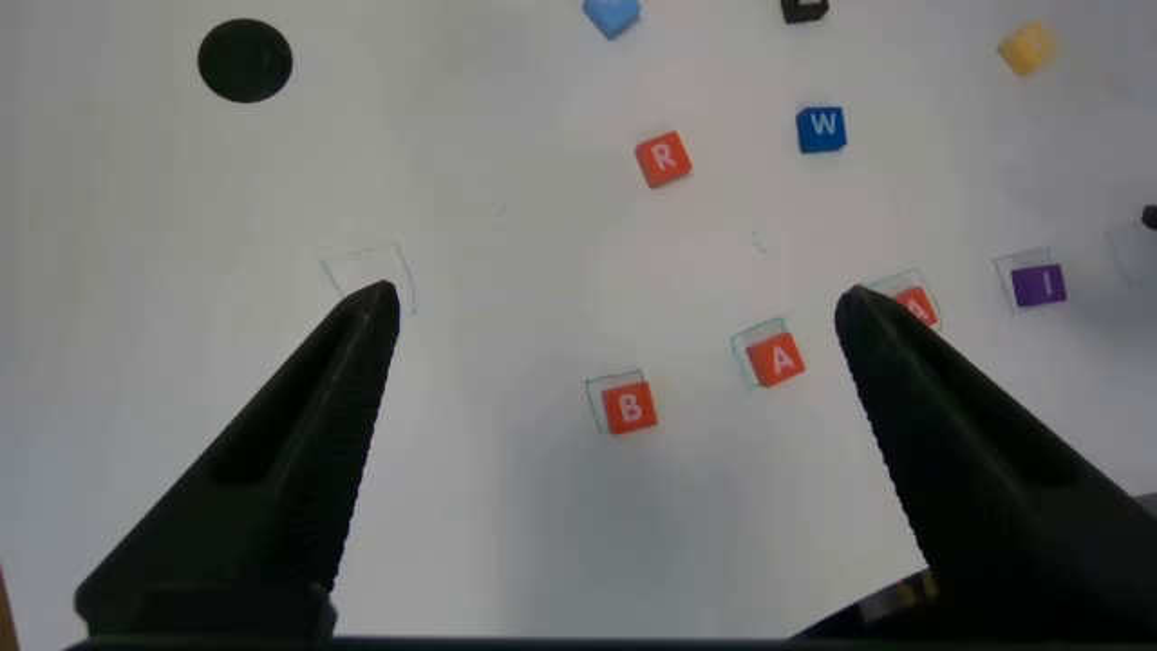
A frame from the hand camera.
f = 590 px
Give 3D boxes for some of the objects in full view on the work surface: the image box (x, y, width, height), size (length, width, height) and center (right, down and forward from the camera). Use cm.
- blue letter cube: [795, 107, 53, 47]; [3.4, 2.9, 1.6]; [17.9, -14.3, 43.7] cm
- purple letter cube: [1011, 264, 56, 43]; [3.2, 2.9, 1.5]; [35.6, -3.1, 45.6] cm

